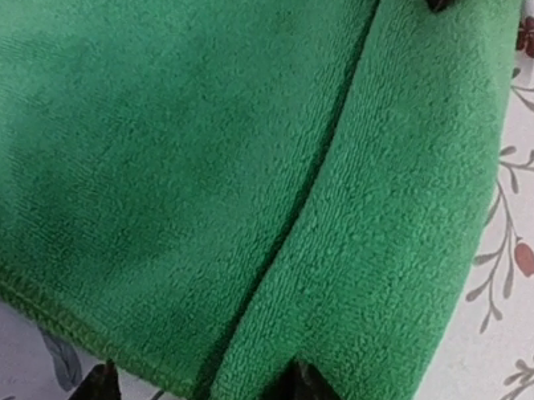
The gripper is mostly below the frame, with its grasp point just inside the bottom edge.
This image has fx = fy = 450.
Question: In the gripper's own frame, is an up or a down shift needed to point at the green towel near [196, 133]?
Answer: up

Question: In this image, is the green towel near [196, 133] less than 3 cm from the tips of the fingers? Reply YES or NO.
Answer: NO

